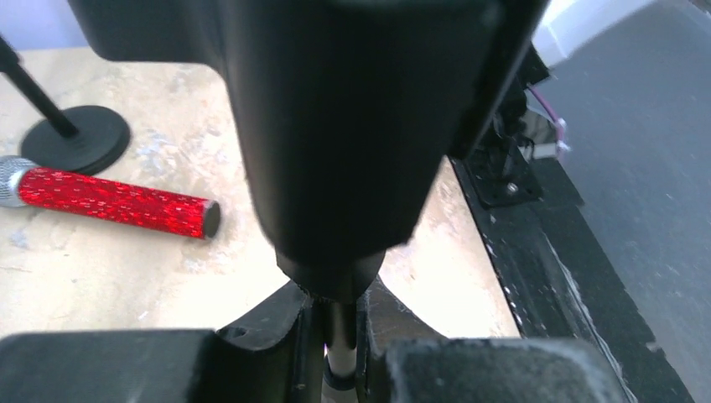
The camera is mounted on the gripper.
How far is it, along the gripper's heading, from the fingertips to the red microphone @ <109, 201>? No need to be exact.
~147 mm.
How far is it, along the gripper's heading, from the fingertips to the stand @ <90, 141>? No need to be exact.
~240 mm.
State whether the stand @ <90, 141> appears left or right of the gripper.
Left.
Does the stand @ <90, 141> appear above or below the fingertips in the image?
Above.
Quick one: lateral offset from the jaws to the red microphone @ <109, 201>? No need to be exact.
Left by 230 mm.
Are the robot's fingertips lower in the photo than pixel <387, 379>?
No.
